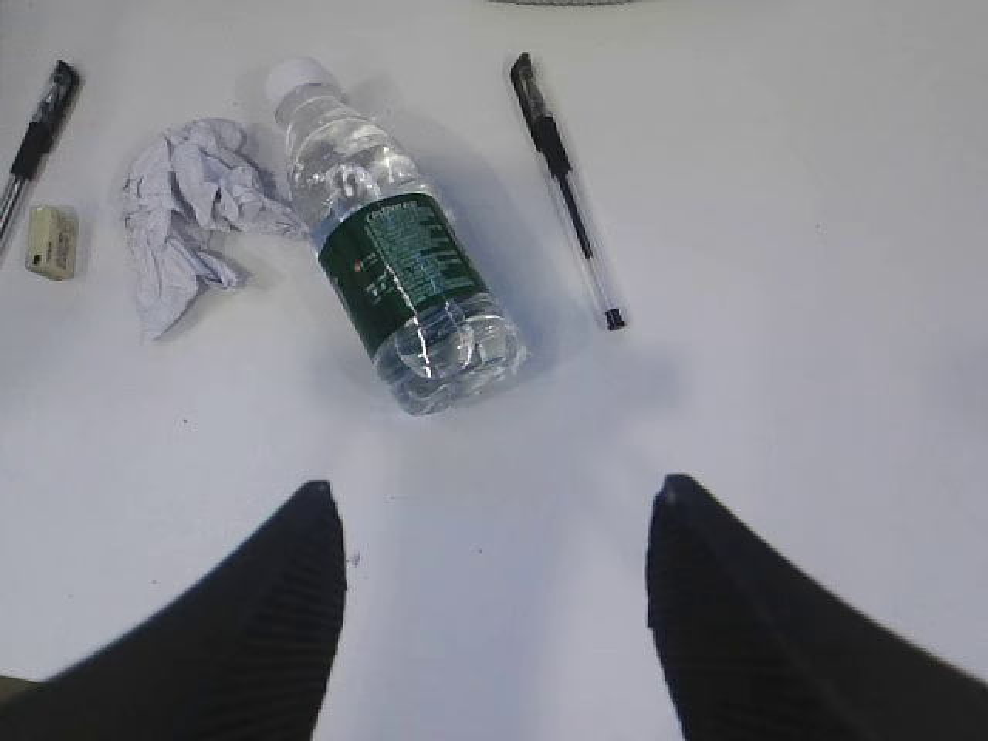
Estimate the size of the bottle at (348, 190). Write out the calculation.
Real span ≈ 18.0 cm
Opposite edges: (274, 68), (474, 395)
Apparent span = sqrt((474 - 274)^2 + (395 - 68)^2) = 383 px
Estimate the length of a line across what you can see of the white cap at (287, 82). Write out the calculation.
Real span ≈ 3.0 cm
Opposite edges: (266, 89), (326, 70)
Apparent span = sqrt((326 - 266)^2 + (89 - 70)^2) = 63 px
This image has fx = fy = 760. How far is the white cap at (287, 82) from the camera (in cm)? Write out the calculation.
Depth = focal length * real span / apparent span = 760 * 3.0 / 63 = 36.2 cm
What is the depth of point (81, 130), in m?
0.410
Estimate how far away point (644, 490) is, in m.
0.338
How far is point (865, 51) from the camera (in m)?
0.376
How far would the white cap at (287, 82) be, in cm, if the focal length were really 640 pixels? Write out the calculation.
Depth = focal length * real span / apparent span = 640 * 3.0 / 63 = 30.5 cm
